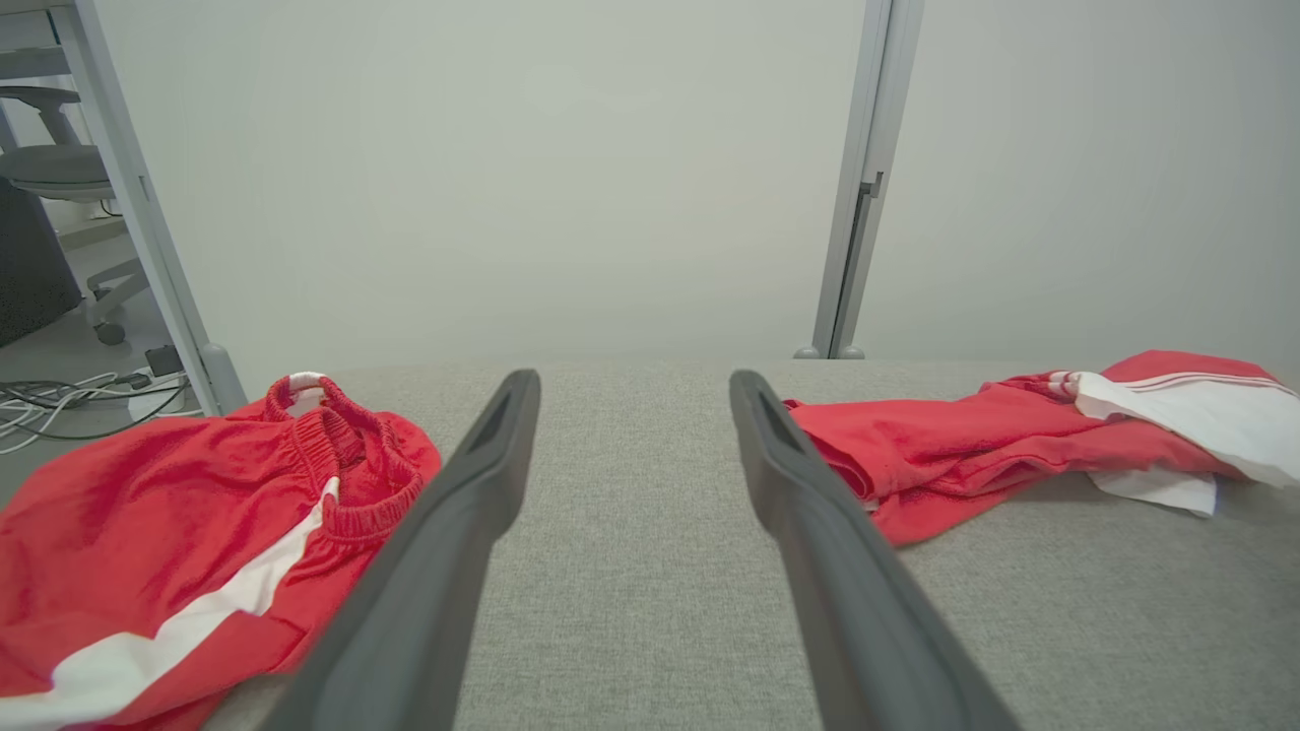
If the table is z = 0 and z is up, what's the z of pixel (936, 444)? around 3.6 cm
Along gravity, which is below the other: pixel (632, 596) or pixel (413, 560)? pixel (632, 596)
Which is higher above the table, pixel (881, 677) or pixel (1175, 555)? pixel (881, 677)
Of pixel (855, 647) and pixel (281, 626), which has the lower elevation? pixel (281, 626)
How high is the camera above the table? around 21.9 cm
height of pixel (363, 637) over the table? around 16.5 cm
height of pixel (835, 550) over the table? around 16.4 cm
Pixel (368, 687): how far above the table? around 16.4 cm
